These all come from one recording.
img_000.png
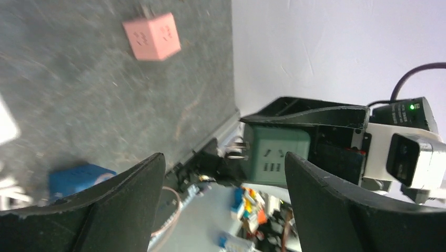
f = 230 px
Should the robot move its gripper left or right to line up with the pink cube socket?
left

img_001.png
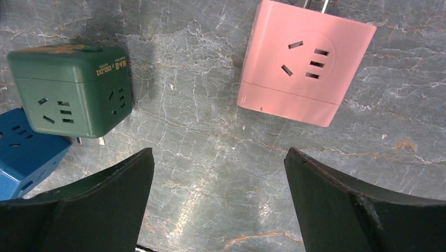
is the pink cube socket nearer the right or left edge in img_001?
right

